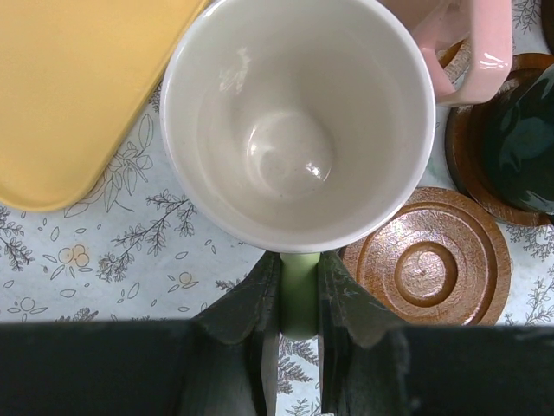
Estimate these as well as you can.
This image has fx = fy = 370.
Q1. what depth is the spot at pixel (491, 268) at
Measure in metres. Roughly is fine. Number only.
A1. 0.22

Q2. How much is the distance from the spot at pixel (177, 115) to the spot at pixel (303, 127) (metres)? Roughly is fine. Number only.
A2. 0.05

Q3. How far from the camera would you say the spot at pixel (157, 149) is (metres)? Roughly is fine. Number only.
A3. 0.23

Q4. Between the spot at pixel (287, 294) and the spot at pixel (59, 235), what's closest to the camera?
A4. spot at pixel (287, 294)

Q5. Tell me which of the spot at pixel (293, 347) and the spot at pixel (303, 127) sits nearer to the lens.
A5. spot at pixel (303, 127)

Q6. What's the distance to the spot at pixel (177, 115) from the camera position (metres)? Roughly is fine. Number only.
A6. 0.11

